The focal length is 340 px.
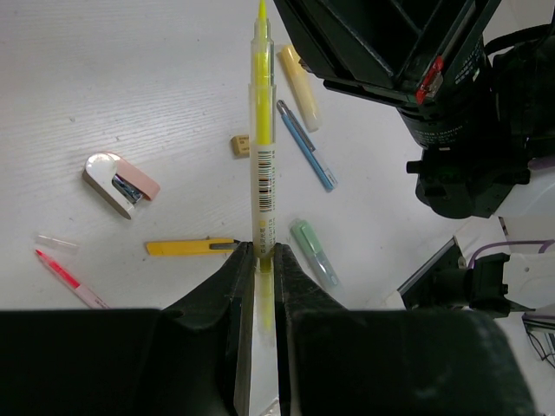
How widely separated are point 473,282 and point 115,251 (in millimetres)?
499

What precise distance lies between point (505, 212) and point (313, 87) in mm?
321

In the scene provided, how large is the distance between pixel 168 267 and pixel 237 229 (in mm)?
89

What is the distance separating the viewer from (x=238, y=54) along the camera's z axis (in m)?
0.43

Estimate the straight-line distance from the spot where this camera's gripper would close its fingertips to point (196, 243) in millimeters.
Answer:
226

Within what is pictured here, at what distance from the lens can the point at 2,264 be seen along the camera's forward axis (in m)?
0.27

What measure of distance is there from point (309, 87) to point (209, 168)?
194 mm

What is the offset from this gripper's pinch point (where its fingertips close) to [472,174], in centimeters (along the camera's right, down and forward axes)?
(14.1, -4.3, 8.7)

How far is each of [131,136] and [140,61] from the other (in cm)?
8.4

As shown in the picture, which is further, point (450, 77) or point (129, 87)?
point (129, 87)

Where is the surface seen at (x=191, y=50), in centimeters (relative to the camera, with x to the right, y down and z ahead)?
(-10.4, -18.9, 39.3)

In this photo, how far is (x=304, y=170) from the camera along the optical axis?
46.6 centimetres

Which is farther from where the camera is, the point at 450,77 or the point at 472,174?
the point at 472,174

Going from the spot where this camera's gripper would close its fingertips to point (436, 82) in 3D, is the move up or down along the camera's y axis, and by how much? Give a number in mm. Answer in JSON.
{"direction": "up", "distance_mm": 73}

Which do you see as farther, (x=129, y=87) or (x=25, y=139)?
(x=129, y=87)

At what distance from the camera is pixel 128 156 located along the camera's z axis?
33.8 cm

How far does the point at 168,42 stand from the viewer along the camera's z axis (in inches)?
14.88

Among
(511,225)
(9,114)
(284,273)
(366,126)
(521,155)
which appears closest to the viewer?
(284,273)

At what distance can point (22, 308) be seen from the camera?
10.83 inches

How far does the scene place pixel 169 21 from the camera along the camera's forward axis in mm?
382

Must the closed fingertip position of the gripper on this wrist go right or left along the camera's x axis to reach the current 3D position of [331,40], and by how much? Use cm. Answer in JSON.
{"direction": "right", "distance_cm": 2.7}

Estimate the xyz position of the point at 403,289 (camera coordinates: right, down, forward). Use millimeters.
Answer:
(201, 124, 549)

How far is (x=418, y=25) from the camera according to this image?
140 millimetres

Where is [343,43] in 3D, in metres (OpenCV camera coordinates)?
(0.026, -0.068, 0.135)

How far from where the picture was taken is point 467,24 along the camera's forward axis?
145 millimetres

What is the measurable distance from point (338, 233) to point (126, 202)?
11.37 inches

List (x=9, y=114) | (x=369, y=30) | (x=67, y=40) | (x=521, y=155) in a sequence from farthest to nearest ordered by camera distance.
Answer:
(x=67, y=40)
(x=9, y=114)
(x=521, y=155)
(x=369, y=30)
